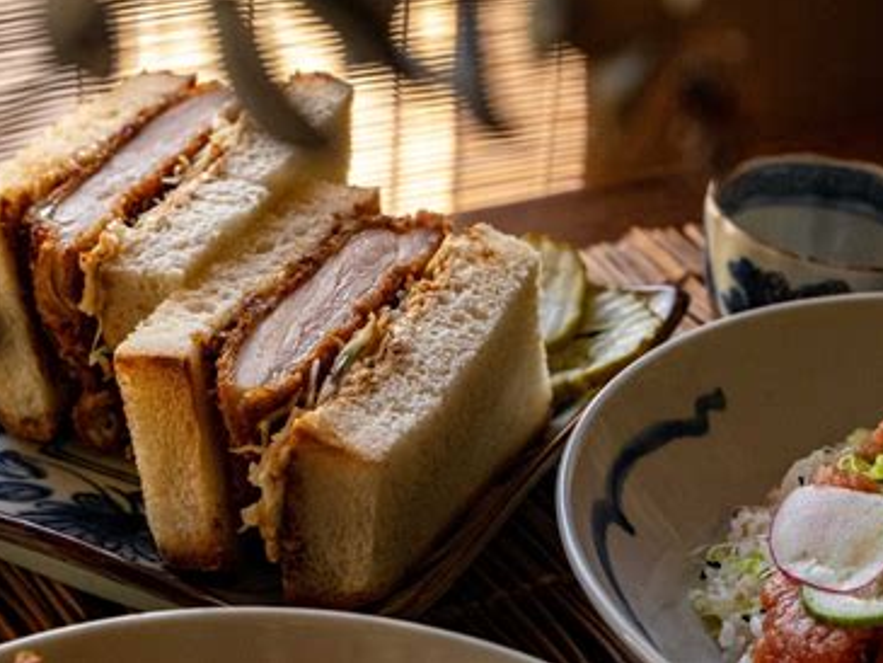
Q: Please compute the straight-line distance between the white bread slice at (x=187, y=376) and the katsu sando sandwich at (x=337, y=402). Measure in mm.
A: ~37 mm
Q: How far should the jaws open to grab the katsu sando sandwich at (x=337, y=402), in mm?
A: ~89 mm
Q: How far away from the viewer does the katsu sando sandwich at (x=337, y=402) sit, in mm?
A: ~603 mm
